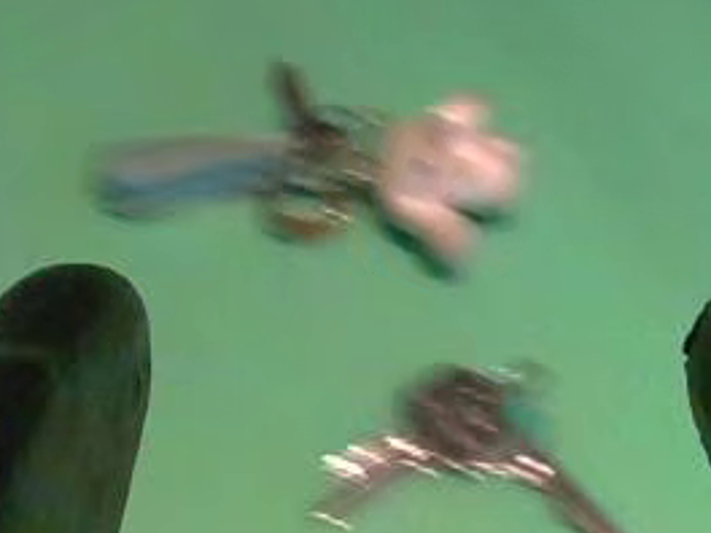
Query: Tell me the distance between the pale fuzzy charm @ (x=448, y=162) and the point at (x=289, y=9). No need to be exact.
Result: 96 millimeters
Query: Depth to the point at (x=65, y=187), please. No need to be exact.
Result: 318 millimeters
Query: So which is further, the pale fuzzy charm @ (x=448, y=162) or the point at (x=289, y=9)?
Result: The point at (x=289, y=9)
